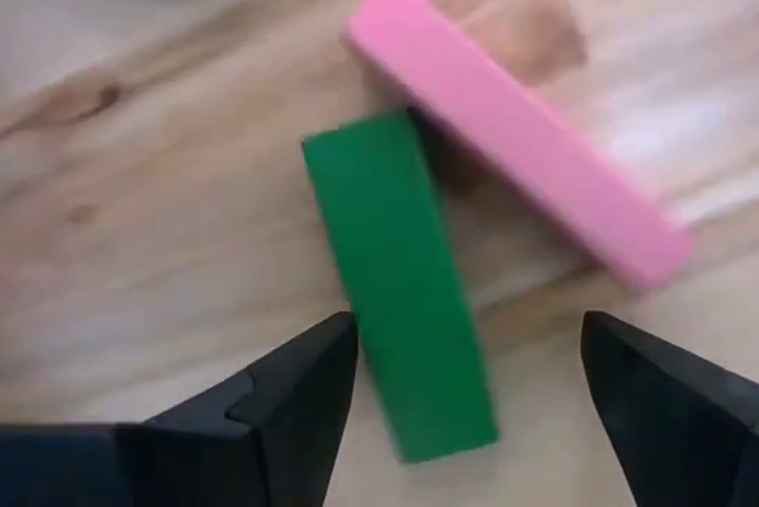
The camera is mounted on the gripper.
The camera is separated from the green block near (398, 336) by 10 centimeters.
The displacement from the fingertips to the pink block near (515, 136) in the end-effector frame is 1 centimeter to the right, 5 centimeters up and 1 centimeter back.
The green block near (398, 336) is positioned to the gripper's left.
